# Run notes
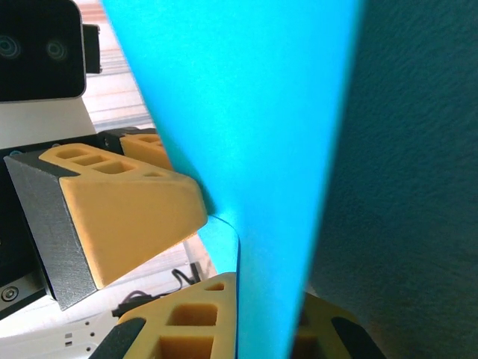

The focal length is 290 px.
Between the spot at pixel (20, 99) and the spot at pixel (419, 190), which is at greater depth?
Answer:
spot at pixel (20, 99)
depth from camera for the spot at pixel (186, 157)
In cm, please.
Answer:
9.6
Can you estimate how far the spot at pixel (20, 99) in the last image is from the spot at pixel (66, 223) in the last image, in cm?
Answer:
7.3
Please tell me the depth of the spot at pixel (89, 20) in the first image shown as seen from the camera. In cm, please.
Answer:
57.0
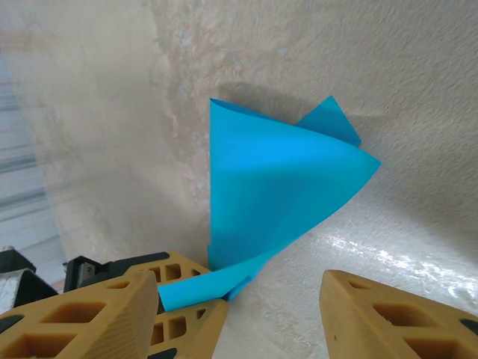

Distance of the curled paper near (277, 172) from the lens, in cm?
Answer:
12.9
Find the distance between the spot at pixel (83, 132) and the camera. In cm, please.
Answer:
31.5
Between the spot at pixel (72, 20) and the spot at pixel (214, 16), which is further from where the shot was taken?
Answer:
spot at pixel (72, 20)
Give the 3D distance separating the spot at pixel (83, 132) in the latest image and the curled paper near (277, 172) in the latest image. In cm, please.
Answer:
26.5
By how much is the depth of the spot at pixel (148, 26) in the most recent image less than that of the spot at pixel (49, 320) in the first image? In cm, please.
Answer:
46.8
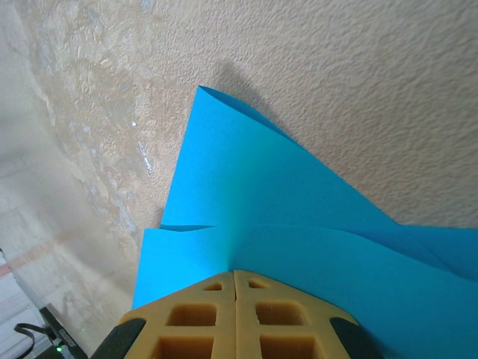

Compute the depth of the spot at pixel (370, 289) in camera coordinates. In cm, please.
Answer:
6.1
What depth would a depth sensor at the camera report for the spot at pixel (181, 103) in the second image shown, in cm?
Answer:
17.7
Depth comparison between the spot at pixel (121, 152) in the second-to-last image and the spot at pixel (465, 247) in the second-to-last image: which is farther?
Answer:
spot at pixel (121, 152) in the second-to-last image
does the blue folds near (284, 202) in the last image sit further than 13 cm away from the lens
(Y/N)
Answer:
N.
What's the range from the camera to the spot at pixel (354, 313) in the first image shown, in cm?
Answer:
7.4
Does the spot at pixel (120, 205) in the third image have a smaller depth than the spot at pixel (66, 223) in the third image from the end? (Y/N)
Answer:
N.
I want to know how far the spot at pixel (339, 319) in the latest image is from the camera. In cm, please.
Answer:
6.3
